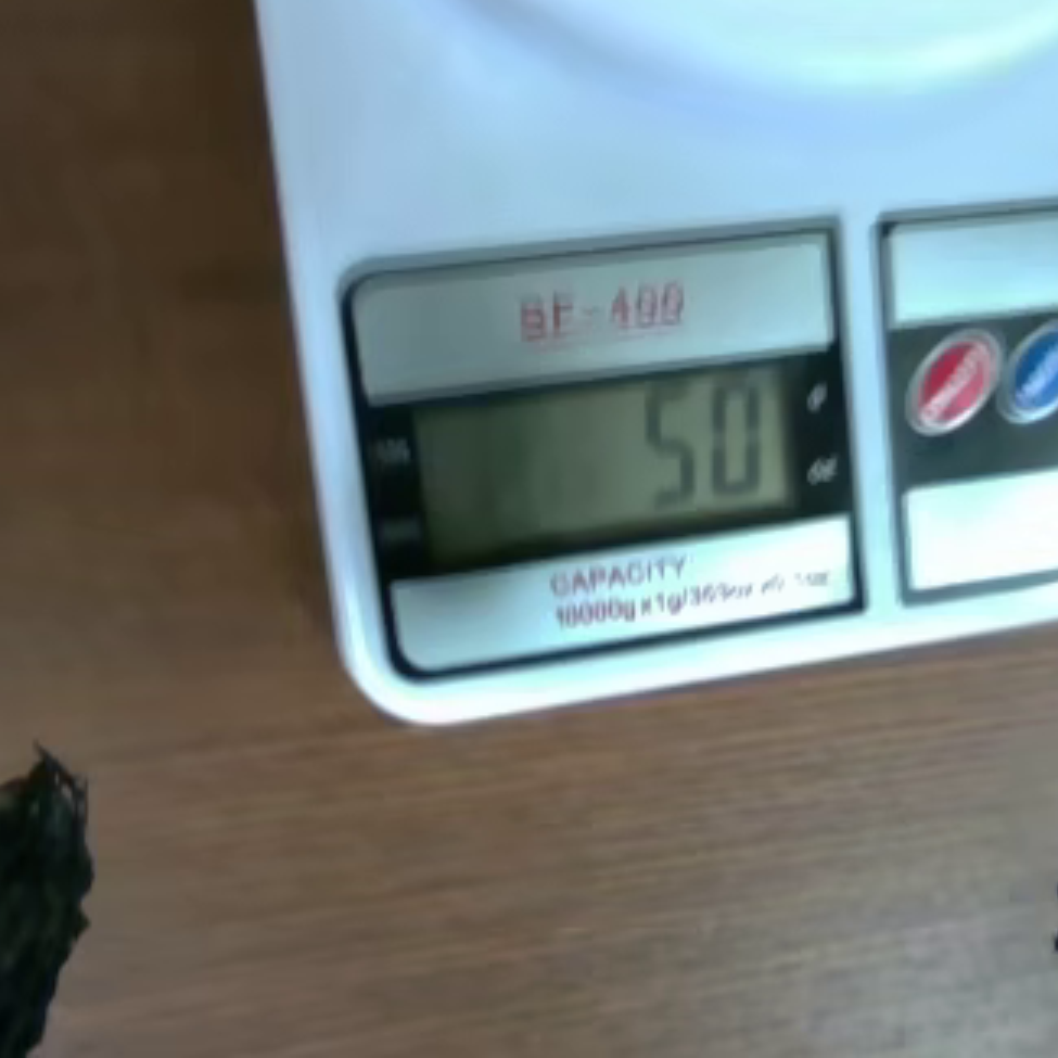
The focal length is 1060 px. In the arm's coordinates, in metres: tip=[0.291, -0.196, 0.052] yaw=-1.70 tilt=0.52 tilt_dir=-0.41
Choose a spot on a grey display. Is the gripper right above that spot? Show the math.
Grey display: at (652, 454)
Where the gripper would land: (518, 715)
Offset right in the picture ≈ 0.016 m
Offset up in the picture ≈ 0.038 m
Picture right, in the arm's axes = (cos(yaw), sin(yaw)) = (cos(-1.70), sin(-1.70)) = (-0.129, -0.992)
Picture up, in the arm's axes = (-sin(yaw), cos(yaw)) = (0.992, -0.129)
Move = offset right · picture right + offset up · picture up = 0.016 · (-0.129, -0.992) + 0.038 · (0.992, -0.129) = (0.036, -0.021) m
Target = tip + move = (0.291, -0.196) + (0.036, -0.021) = (0.327, -0.217) m
Distance to move = √(0.036² + (-0.021)²) = 0.042 m
Lined up (within 0.02 m)? 0.042 ≥ 0.02, so no
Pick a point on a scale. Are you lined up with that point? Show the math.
Scale: at (805, 180)
Where the gripper would land: (518, 715)
Offset right in the picture ≈ 0.036 m
Offset up in the picture ≈ 0.076 m
Picture right, in the arm's axes = (cos(yaw), sin(yaw)) = (cos(-1.70), sin(-1.70)) = (-0.129, -0.992)
Picture up, in the arm's axes = (-sin(yaw), cos(yaw)) = (0.992, -0.129)
Move = offset right · picture right + offset up · picture up = 0.036 · (-0.129, -0.992) + 0.076 · (0.992, -0.129) = (0.071, -0.046) m
Target = tip + move = (0.291, -0.196) + (0.071, -0.046) = (0.362, -0.242) m
Distance to move = √(0.071² + (-0.046)²) = 0.085 m
Lined up (within 0.02 m)? 0.085 ≥ 0.02, so no
